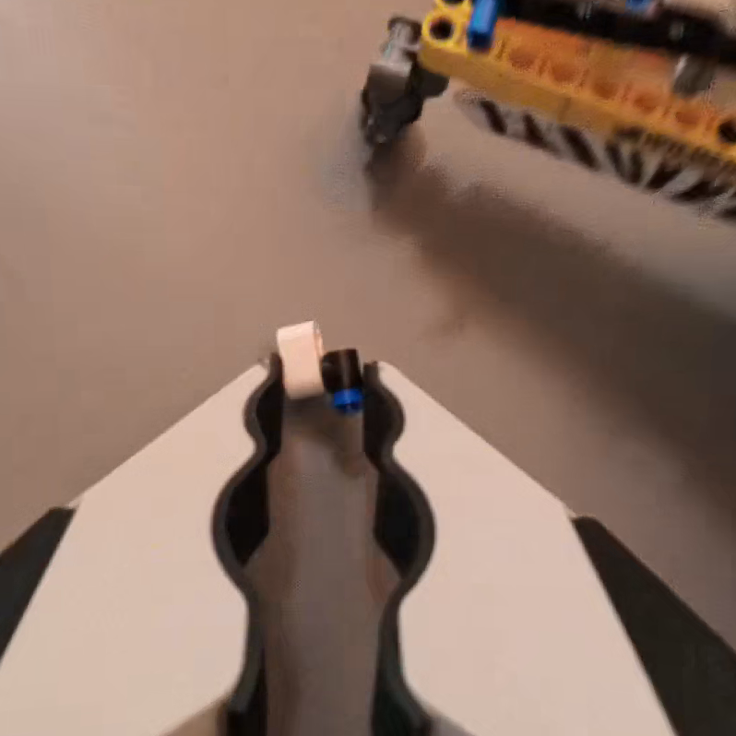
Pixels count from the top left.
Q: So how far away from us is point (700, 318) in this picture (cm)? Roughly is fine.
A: 21
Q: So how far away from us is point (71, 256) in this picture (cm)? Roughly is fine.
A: 15
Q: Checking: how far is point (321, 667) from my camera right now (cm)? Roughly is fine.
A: 16
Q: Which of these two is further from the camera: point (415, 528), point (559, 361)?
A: point (559, 361)
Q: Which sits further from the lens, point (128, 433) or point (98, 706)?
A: point (128, 433)
